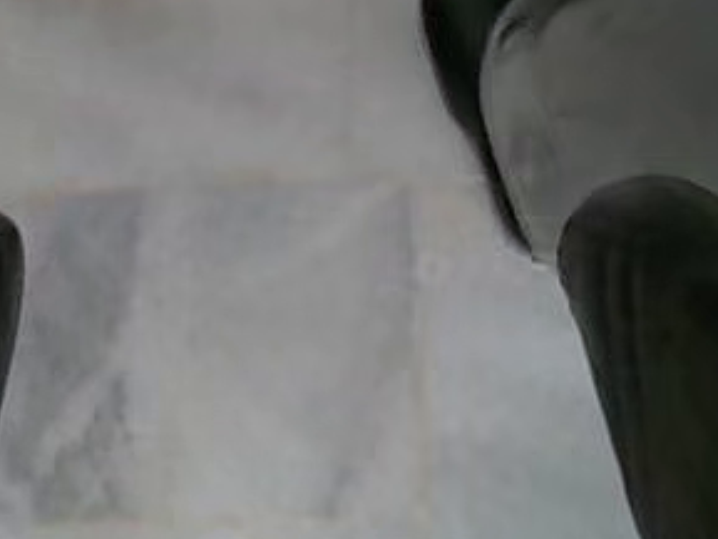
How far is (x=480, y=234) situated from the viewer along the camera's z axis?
664mm

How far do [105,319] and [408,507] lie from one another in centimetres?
24.7

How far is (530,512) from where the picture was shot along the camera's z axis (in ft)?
2.385

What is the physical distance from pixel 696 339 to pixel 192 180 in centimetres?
59.3

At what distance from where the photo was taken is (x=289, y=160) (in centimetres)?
65.1

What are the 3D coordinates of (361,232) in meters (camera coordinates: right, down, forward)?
(0.001, -0.024, 0.665)

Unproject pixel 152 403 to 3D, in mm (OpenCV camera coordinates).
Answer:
(-144, 94, 707)

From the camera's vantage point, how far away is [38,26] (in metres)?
0.624

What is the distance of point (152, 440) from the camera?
0.716m

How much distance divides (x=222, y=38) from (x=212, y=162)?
81 mm

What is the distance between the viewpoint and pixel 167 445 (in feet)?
2.351

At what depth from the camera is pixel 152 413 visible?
70.9cm

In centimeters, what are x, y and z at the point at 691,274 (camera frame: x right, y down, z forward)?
(2.7, 0.0, 8.6)

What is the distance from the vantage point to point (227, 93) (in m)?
0.637

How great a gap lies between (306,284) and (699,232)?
588 millimetres

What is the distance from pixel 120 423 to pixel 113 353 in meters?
0.053

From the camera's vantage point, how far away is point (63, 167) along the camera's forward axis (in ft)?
2.145

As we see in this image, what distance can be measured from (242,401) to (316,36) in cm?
25.5
